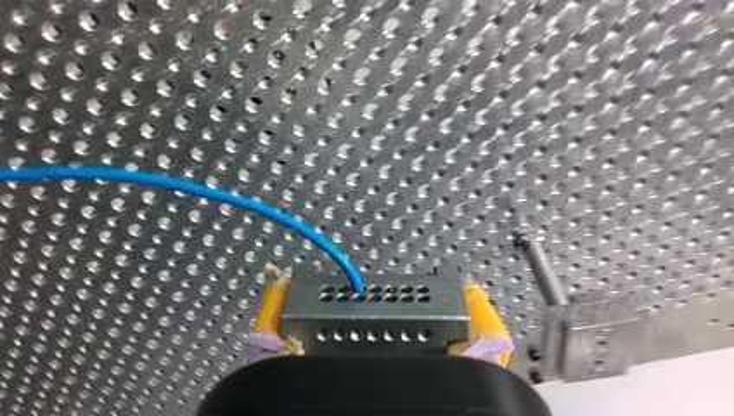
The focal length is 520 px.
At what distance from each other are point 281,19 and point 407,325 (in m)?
0.187

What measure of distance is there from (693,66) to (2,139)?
1.196 ft

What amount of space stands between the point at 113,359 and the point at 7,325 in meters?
0.073

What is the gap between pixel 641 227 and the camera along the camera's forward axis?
1.084 ft

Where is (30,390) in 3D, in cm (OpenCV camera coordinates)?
(-26.3, 13.0, 40.5)

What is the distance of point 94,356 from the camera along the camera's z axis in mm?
382

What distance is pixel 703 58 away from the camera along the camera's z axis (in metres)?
0.268

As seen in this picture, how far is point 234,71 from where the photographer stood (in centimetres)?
26.2

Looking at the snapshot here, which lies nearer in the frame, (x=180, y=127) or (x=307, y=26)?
(x=307, y=26)

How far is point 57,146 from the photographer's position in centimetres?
28.1

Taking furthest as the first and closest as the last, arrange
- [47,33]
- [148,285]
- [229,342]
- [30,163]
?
[229,342] > [148,285] > [30,163] > [47,33]

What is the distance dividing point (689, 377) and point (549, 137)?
27.0 cm

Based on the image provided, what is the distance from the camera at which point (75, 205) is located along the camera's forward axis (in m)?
0.304

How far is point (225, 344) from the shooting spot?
1.244ft

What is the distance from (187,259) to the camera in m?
0.330

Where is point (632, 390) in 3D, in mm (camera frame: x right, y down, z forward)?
(218, 139, 433)

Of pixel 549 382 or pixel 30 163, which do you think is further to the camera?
pixel 549 382
